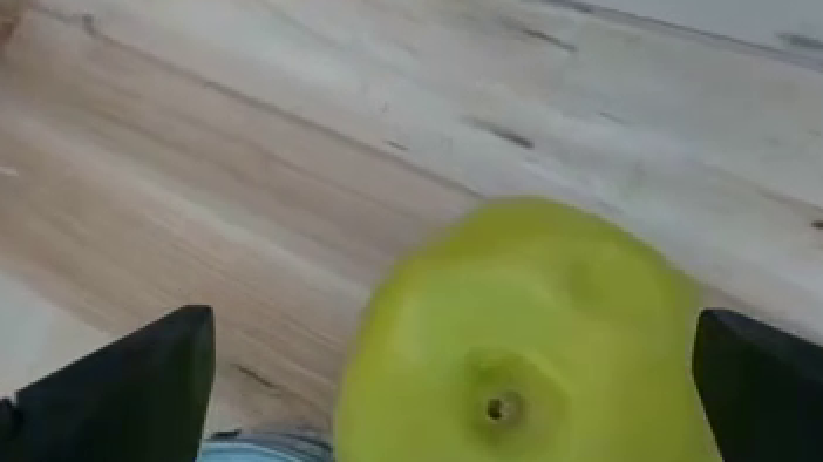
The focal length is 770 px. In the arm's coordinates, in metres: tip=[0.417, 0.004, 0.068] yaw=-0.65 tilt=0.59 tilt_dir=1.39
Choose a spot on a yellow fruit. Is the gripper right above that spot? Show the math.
Yellow fruit: pixel (528, 458)
Spot straight below the gripper: (477, 336)
Offset right in the picture ≈ 0.008 m
Offset up in the picture ≈ -0.018 m
Picture right, in the arm's axes = (cos(yaw), sin(yaw)) = (cos(-0.65), sin(-0.65)) = (0.796, -0.605)
Picture up, in the arm's axes = (-sin(yaw), cos(yaw)) = (0.605, 0.796)
Move = offset right · picture right + offset up · picture up = 0.008 · (0.796, -0.605) + (-0.018) · (0.605, 0.796) = (-0.005, -0.019) m
Target = tip + move = (0.417, 0.004) + (-0.005, -0.019) = (0.412, -0.015) m
Length of the move = √((-0.005)² + (-0.019)²) = 0.01965 m
Lined up (within 0.02 m)? 0.01965 < 0.02, so yes
